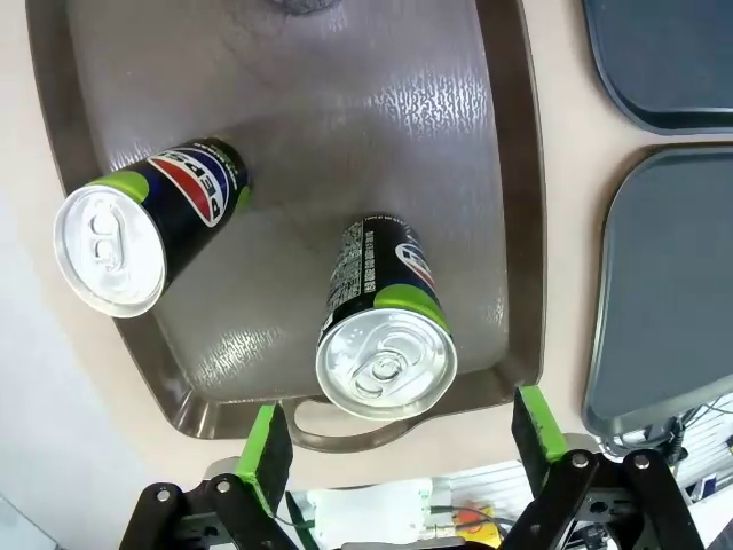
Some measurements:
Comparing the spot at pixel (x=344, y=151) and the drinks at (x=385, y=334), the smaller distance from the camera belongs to the drinks at (x=385, y=334).
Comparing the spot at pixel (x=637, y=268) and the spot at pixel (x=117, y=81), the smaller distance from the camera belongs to the spot at pixel (x=117, y=81).
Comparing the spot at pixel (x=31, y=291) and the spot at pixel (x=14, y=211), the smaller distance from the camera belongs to the spot at pixel (x=14, y=211).
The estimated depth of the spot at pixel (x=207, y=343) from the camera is 0.29m.
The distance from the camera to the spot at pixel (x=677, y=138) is 0.22m.
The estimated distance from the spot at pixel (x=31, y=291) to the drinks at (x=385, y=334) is 0.33m.
